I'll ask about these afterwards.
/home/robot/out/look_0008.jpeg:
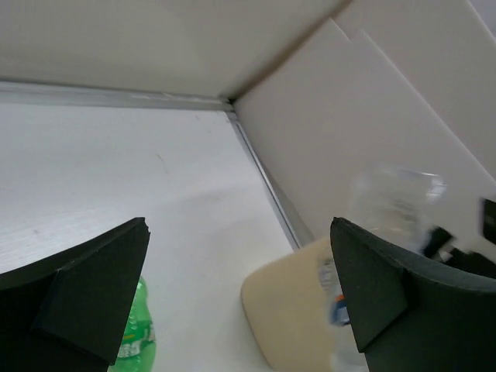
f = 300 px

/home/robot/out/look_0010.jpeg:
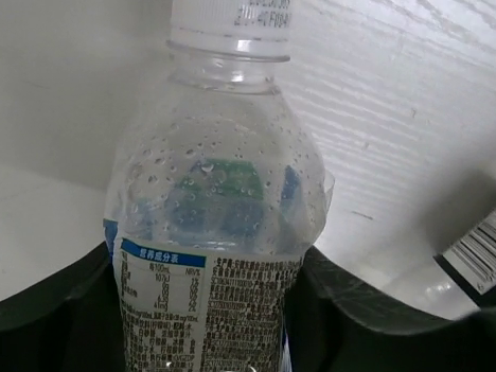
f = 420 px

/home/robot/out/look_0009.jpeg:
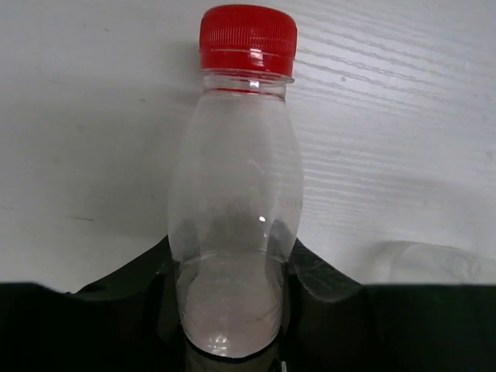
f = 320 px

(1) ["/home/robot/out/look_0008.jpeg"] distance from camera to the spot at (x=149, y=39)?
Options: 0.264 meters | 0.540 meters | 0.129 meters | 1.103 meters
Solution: 0.540 meters
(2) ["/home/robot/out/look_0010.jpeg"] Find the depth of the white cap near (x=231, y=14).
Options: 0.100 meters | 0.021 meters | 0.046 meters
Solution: 0.100 meters
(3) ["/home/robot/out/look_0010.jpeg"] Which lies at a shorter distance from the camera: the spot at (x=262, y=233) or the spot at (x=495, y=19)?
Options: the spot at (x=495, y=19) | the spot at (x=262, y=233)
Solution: the spot at (x=262, y=233)
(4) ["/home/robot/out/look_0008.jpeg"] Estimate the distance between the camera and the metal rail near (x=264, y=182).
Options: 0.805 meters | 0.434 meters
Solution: 0.805 meters
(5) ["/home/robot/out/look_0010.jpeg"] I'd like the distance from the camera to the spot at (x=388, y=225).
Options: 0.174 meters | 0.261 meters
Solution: 0.174 meters
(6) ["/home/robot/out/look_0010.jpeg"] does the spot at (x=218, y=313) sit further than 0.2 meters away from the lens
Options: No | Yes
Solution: No
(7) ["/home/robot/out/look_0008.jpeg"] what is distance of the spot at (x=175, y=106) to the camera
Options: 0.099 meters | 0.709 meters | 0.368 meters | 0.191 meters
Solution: 0.709 meters
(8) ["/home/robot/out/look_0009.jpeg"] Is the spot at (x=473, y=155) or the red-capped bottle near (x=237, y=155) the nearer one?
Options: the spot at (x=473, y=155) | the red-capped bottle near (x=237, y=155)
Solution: the red-capped bottle near (x=237, y=155)
